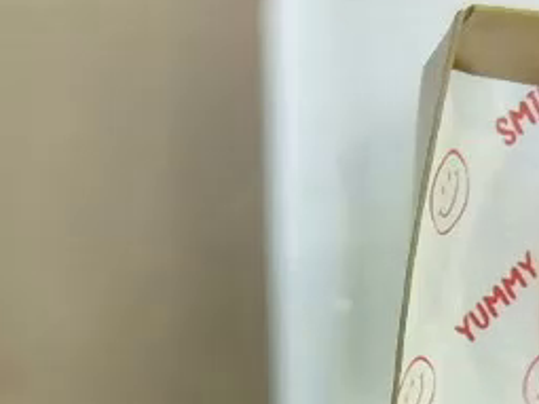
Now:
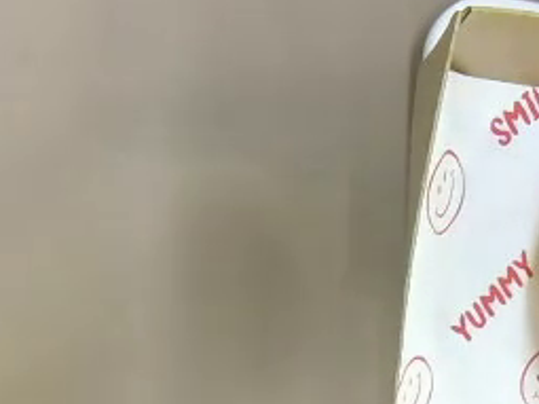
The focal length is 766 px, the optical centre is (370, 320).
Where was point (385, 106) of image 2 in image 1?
[232, 108]
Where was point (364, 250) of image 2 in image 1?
[203, 349]
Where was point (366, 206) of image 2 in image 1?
[203, 276]
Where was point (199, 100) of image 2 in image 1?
out of view
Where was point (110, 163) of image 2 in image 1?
out of view
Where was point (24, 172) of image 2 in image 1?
out of view
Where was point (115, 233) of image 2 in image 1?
out of view
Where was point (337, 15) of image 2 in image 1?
out of view
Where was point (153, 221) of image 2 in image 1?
out of view
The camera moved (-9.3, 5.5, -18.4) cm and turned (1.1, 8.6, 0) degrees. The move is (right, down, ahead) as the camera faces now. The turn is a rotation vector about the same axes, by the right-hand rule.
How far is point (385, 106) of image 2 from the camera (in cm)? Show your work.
Same point in image 1: (232, 108)
Lens distortion: too large to triangulate
Depth by eye ≈ 42.9 cm
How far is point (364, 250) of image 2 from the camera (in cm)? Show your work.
Same point in image 1: (203, 349)
Lens distortion: small
Without the rotation = (203, 349) rotated by (-1.1, -8.6, 0) degrees = (77, 365)
Disparity in x = 77 − 364 = -287 px
Pixels from centre = 77 − 370 = -293 px
Depth = (focal length × move right − pixels from centre × move ahead) / disparity = (766 × (-9.3) − (-293) × (-18.4)) / (-287) = (-7123.8 − 5391.2) / (-287) = -12515 / (-287) = 43.6 cm
